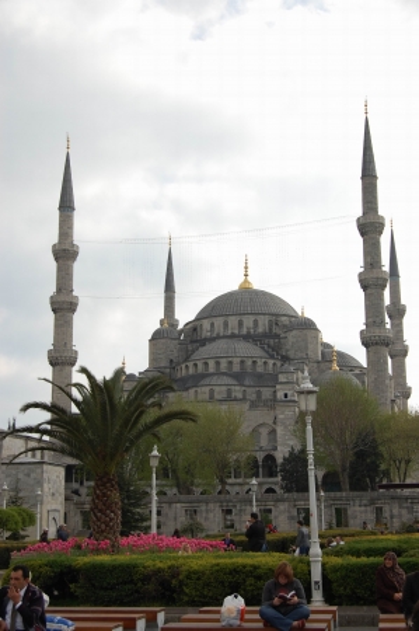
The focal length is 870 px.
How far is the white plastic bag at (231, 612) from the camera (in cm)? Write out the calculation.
Opposite edges: (233, 593), (233, 626)
True size ≈ 35.0 cm
Apparent size = 626 − 593 = 33 px
Distance = focal length × true size ÷ apparent size = 870 × 35.0 ÷ 33 = 922.7 cm
